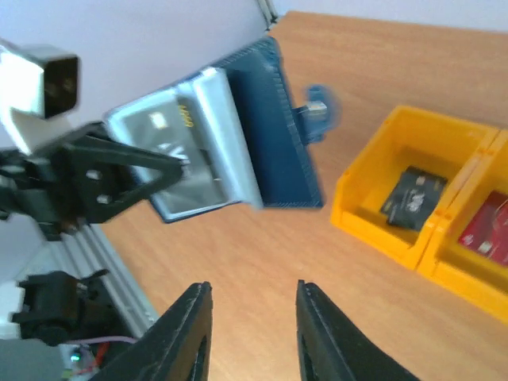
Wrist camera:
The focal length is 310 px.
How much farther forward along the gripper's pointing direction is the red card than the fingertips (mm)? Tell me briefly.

232 mm more.

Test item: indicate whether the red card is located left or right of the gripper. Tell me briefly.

Confirmed: right.

